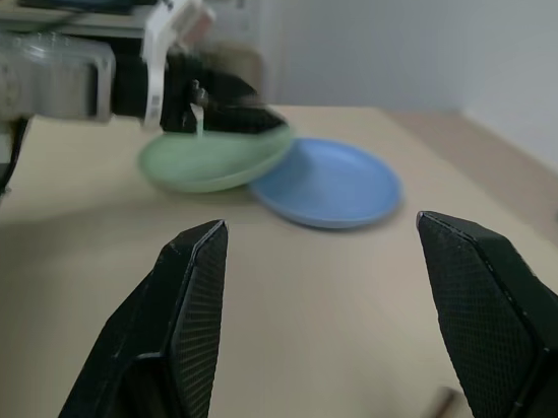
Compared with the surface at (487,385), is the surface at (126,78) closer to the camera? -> no
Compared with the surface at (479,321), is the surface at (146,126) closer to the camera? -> no
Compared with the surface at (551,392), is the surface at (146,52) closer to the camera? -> no
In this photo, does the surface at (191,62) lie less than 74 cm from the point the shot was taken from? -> yes
